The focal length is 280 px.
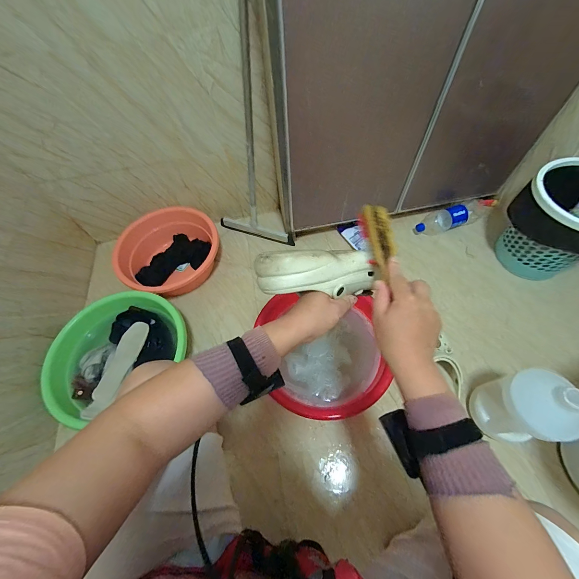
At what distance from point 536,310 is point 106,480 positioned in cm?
110.1

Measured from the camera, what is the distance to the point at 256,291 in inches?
36.89

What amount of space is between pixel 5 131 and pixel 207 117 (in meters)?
0.517

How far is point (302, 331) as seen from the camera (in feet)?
1.180

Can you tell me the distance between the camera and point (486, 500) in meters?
0.239

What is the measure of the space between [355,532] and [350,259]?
62.2 centimetres

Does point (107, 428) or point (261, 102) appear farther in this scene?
point (261, 102)

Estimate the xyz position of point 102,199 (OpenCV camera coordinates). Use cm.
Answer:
(-62.8, -30.5, 92.6)

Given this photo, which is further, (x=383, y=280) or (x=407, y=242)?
(x=407, y=242)

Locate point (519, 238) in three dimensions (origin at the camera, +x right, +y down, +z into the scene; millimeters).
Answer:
(686, -151, 821)

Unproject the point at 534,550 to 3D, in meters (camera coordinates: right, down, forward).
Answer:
(0.193, 0.207, 0.217)

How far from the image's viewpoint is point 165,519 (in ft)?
1.051

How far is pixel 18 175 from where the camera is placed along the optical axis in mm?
786

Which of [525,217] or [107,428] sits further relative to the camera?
[525,217]

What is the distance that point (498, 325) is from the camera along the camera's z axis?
2.672ft

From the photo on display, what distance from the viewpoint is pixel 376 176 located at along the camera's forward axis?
32.86 inches

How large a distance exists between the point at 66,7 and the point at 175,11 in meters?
0.215

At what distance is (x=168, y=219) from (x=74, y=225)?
0.328 m

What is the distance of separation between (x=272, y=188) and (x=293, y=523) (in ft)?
3.287

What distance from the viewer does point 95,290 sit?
987 mm

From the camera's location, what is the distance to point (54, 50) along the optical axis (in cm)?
61.6

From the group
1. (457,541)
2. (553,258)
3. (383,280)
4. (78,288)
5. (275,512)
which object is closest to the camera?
(457,541)

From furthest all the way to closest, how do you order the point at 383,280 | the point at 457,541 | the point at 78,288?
the point at 78,288, the point at 383,280, the point at 457,541
